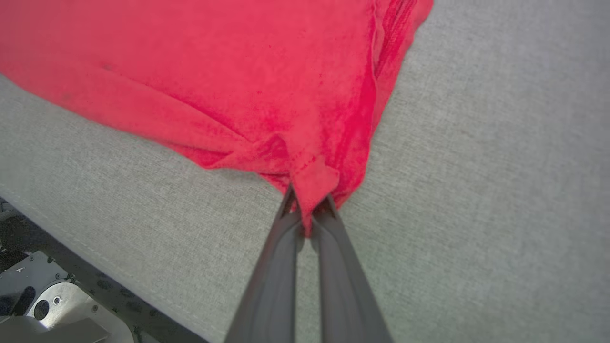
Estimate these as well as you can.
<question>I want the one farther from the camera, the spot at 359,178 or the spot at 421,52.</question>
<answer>spot at 421,52</answer>
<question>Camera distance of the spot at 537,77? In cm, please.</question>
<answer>14.7</answer>
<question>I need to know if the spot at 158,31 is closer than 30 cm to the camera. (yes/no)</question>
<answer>yes</answer>
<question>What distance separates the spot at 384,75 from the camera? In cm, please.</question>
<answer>14.0</answer>
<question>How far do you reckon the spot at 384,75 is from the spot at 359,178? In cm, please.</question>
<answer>6.6</answer>
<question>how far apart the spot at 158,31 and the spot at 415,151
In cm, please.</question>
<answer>18.4</answer>
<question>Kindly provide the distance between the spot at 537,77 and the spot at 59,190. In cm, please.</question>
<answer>32.5</answer>
